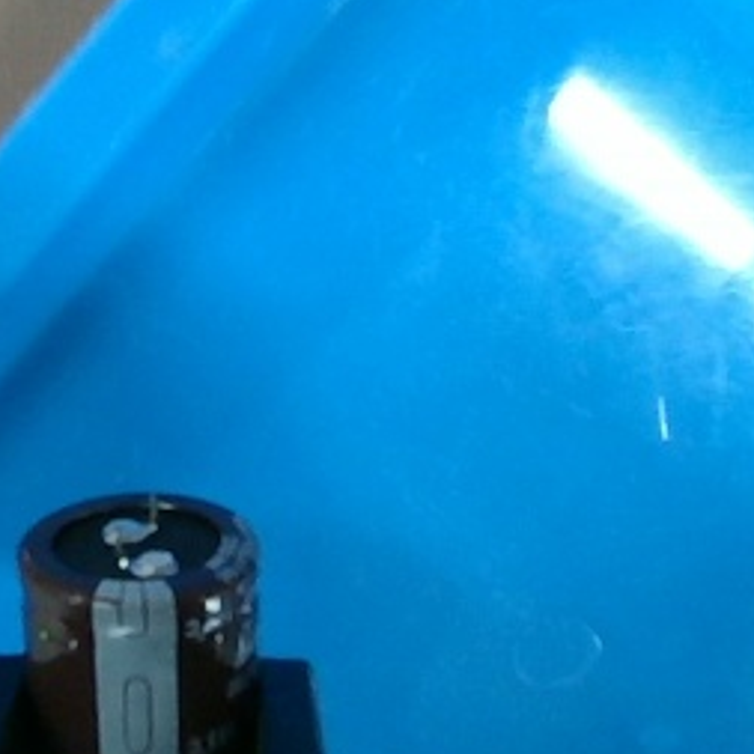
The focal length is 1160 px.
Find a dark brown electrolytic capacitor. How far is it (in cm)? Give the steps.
Location: (141, 582)
Endpoints: (37, 707), (254, 707)
Size in pixels = 254 − 37 = 217 px
Actual size ≈ 2.8 cm
Depth = focal length × actual size ÷ size in pixels = 1160 × 2.8 ÷ 217 = 15.0 cm
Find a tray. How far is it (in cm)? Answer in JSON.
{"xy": [594, 198], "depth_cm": 18.8}
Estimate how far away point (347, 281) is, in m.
0.193
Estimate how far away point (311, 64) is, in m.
0.183
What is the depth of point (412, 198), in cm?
18.8
